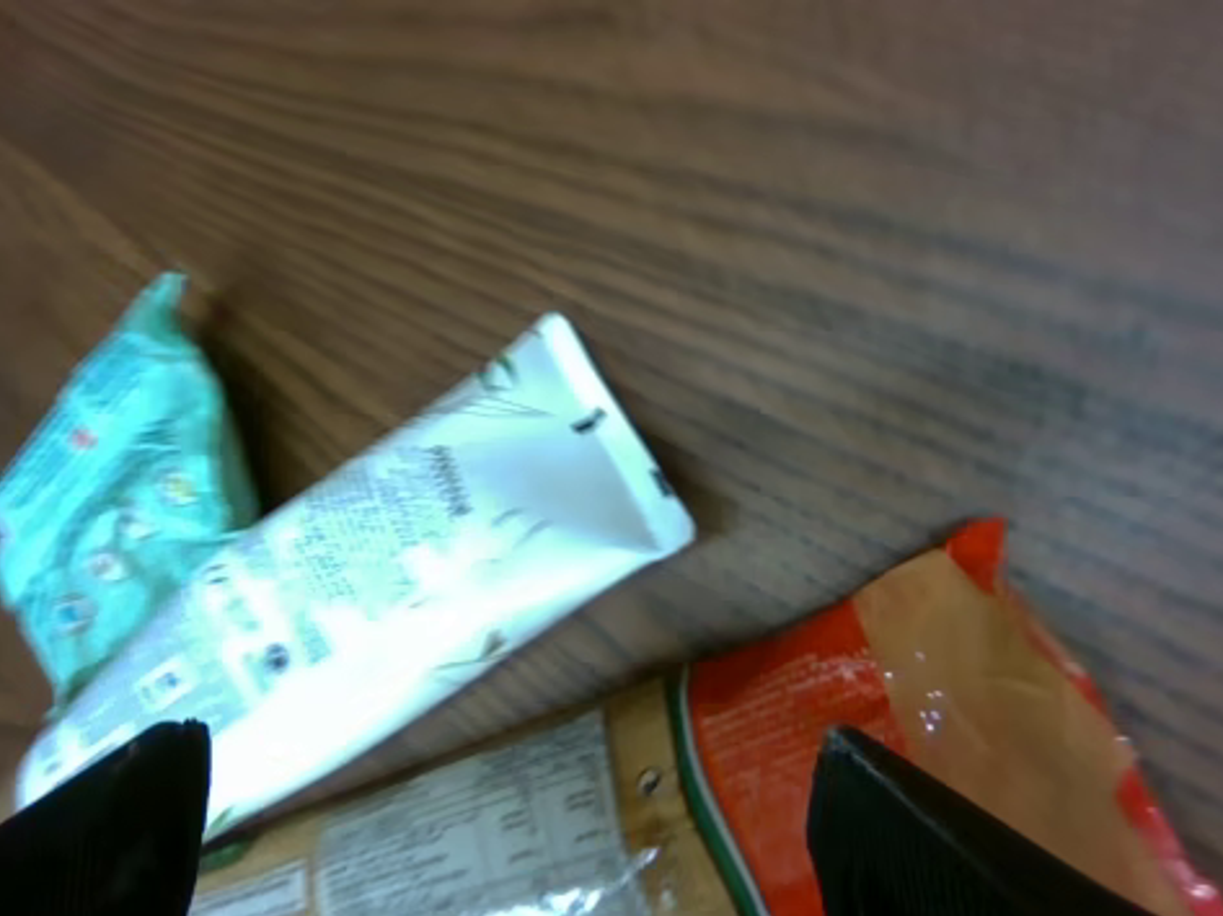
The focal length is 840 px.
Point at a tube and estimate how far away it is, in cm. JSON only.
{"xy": [502, 508], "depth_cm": 17.8}
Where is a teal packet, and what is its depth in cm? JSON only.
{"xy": [117, 503], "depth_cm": 23.4}
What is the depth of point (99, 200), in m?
0.29
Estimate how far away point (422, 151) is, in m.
0.23
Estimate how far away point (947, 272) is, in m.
0.18
